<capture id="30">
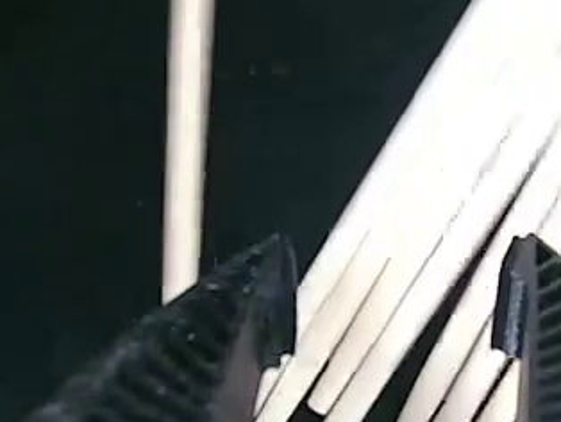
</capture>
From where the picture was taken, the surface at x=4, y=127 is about fifteen centimetres away.
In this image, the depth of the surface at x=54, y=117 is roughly fifteen centimetres.
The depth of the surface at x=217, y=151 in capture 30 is fifteen centimetres.
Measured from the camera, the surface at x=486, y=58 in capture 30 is fourteen centimetres away.
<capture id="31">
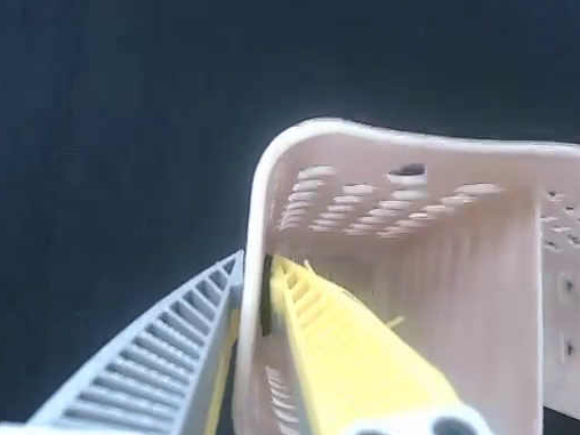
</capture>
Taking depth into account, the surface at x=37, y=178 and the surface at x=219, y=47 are twelve centimetres apart.
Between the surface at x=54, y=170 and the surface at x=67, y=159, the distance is one centimetre.
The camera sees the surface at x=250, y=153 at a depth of twenty-nine centimetres.
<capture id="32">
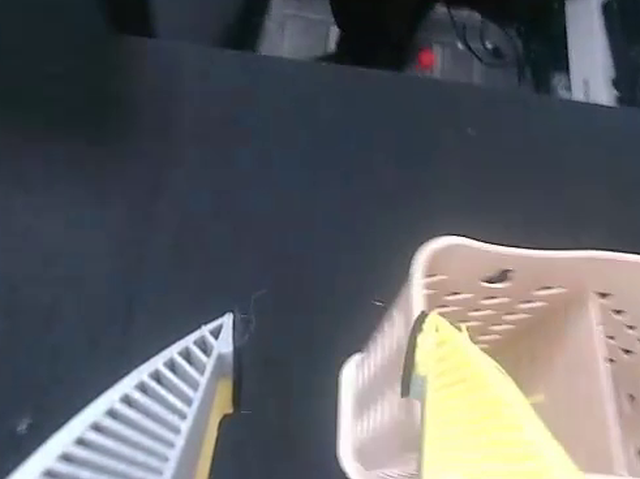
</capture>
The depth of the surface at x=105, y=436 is nine centimetres.
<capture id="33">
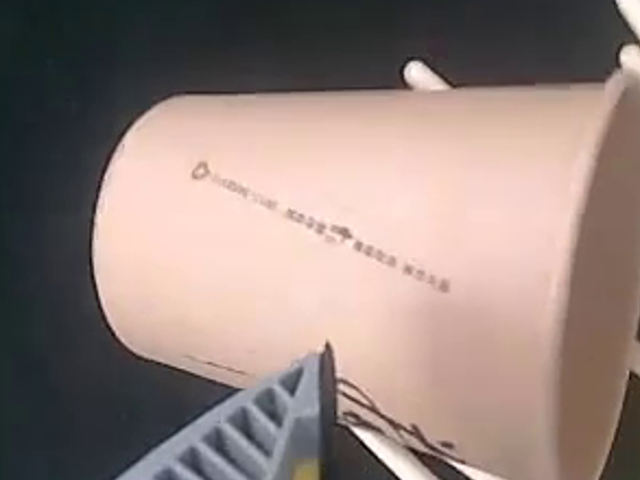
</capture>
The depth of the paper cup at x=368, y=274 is fifteen centimetres.
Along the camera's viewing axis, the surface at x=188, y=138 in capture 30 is fifteen centimetres out.
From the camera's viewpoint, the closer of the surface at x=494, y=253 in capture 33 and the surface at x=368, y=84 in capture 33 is the surface at x=494, y=253 in capture 33.
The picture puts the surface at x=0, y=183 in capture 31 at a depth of twenty-eight centimetres.
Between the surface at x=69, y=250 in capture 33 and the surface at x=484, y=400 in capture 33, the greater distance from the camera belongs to the surface at x=69, y=250 in capture 33.
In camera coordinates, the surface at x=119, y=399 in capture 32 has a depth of ten centimetres.
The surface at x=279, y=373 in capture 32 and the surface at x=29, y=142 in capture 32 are twenty centimetres apart.
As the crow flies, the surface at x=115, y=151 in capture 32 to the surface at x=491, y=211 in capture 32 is twenty-four centimetres.
